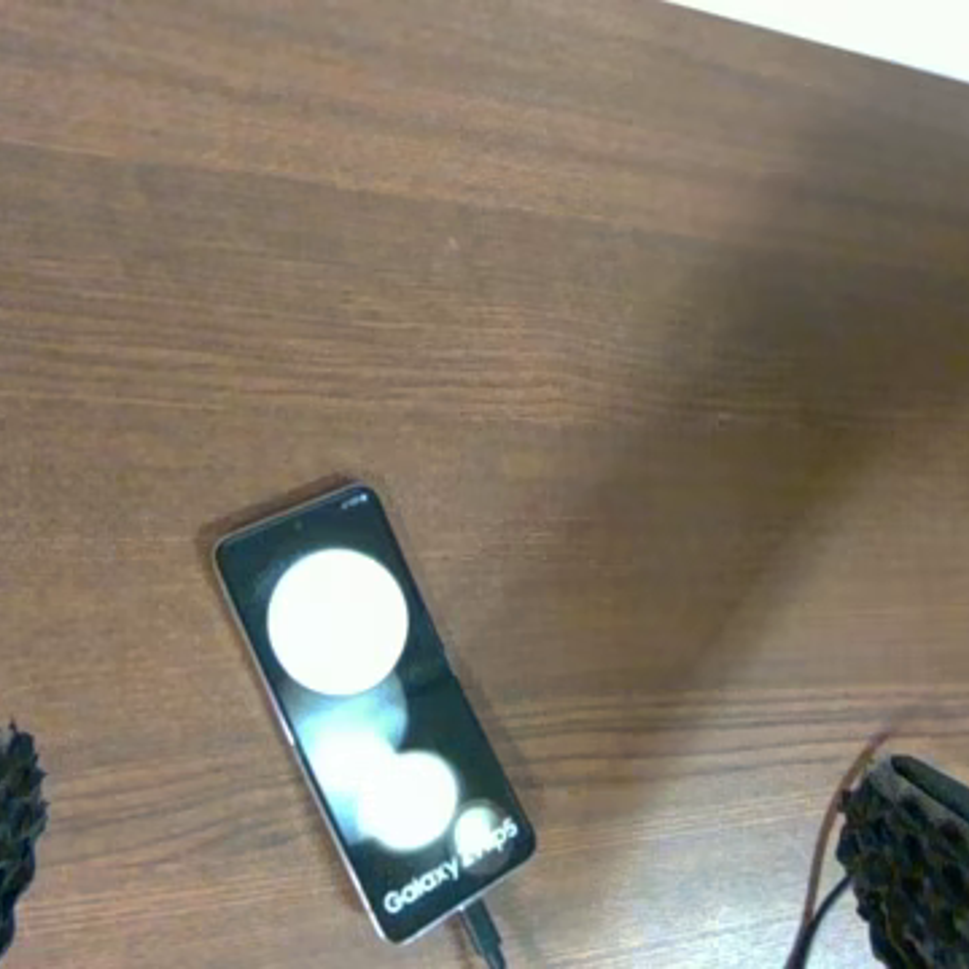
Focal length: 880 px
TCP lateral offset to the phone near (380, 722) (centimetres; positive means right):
-3.1
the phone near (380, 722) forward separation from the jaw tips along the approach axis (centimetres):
19.5
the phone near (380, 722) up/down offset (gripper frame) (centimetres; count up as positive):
-16.1
